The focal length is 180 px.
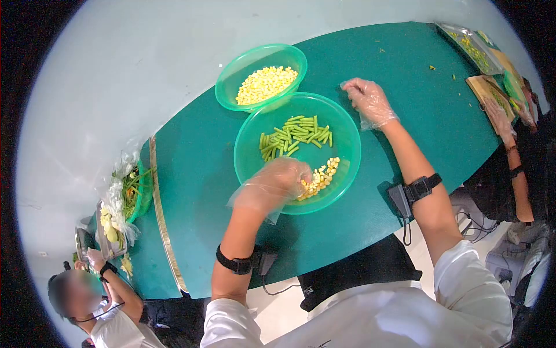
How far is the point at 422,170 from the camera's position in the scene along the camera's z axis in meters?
0.264

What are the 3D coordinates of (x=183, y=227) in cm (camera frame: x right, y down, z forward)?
(-29.6, 12.3, 43.2)

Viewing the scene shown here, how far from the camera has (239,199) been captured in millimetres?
257

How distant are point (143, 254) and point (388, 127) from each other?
0.832 metres

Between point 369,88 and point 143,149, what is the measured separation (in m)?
0.775

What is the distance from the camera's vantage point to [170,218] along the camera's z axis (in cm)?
44.9

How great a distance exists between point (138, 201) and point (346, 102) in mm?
649

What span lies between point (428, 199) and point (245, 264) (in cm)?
35.3

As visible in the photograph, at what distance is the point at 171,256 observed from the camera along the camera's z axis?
0.429m

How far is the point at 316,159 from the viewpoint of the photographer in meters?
0.373

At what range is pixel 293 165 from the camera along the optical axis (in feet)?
0.953

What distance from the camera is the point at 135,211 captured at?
0.394 metres

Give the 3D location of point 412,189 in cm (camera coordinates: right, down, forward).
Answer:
(23.7, 1.0, 27.9)

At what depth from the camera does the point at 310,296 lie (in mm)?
411

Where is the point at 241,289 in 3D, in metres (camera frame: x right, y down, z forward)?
(-0.088, 0.198, 0.285)

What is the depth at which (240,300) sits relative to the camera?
291 millimetres

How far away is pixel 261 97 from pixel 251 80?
8.5 centimetres

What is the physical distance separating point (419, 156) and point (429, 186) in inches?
2.37
